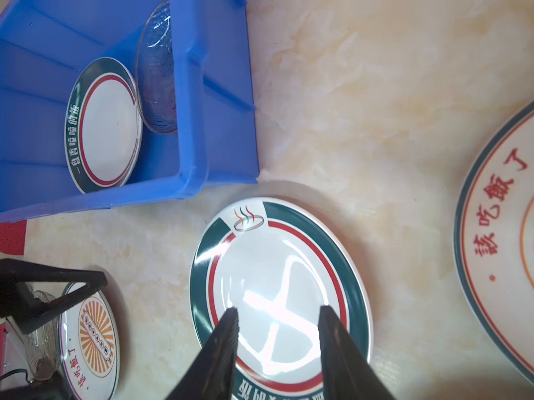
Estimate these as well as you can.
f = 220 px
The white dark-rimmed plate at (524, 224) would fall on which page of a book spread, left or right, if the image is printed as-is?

right

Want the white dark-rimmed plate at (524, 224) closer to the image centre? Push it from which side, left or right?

right

